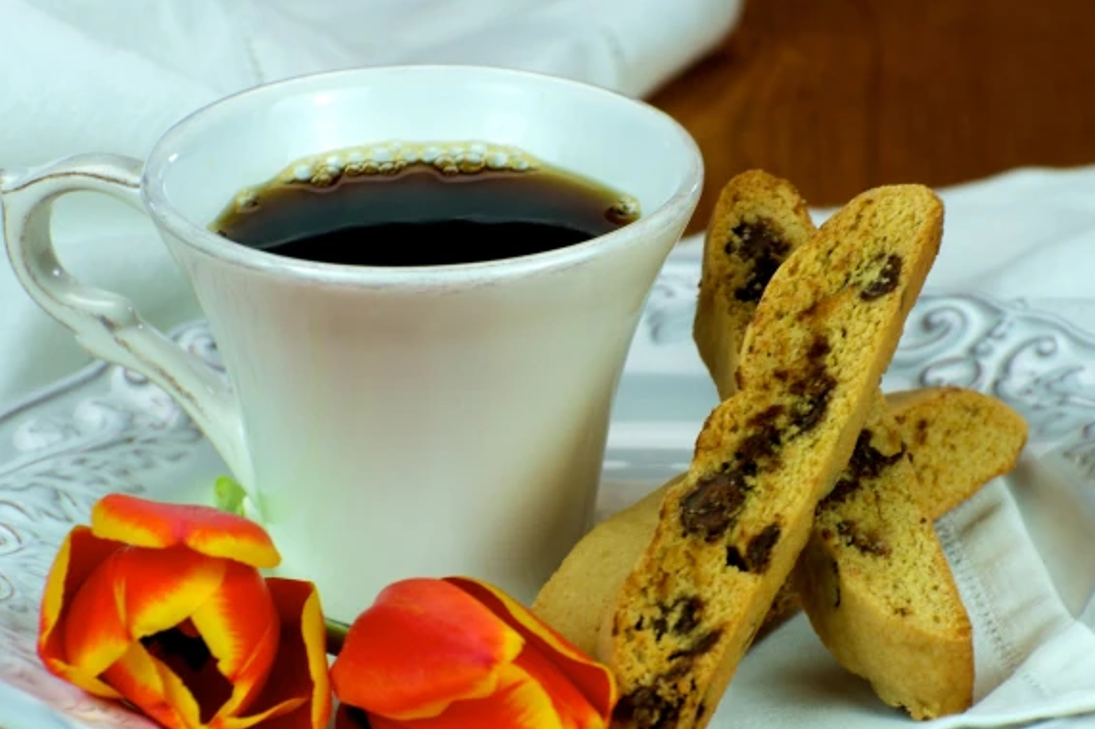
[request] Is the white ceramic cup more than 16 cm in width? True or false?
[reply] false
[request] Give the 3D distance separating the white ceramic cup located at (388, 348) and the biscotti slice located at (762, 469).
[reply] about 6 cm
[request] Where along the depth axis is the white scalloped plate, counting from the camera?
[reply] about 51 cm
